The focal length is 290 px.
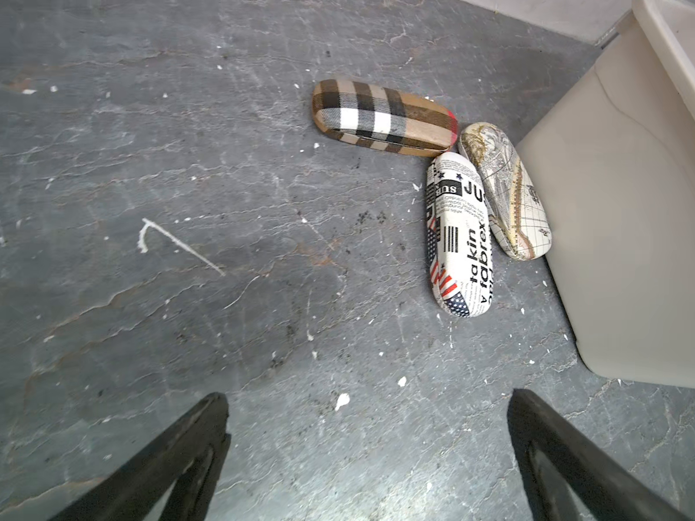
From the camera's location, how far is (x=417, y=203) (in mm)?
301

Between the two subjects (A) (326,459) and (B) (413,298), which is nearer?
(A) (326,459)

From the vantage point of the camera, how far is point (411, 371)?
9.74 inches

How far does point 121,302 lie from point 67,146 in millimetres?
120

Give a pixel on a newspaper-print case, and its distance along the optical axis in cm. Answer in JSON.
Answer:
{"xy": [459, 235], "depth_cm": 25.5}

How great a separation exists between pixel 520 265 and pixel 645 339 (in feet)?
0.386

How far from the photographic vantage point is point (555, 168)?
29.3 cm

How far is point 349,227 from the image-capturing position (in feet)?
0.890

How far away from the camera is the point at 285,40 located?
0.315 meters

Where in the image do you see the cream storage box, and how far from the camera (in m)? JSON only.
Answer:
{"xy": [630, 226], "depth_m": 0.233}

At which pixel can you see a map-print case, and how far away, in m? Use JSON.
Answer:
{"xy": [507, 191], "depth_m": 0.297}

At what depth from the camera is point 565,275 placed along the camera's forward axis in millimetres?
297

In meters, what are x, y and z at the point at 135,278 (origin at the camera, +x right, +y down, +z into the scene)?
(-0.147, 0.011, 0.216)

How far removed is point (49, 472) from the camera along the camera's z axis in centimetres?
18.0

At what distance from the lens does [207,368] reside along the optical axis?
212mm

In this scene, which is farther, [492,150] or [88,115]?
[492,150]

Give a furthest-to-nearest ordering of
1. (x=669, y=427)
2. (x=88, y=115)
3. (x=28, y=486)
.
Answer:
(x=669, y=427) → (x=88, y=115) → (x=28, y=486)

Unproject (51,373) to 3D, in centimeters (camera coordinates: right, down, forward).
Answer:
(-17.6, 6.3, 19.1)

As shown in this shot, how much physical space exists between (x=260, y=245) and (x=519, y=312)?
0.867ft

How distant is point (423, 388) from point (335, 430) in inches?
3.11

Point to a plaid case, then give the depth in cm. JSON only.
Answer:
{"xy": [385, 118], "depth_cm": 27.2}
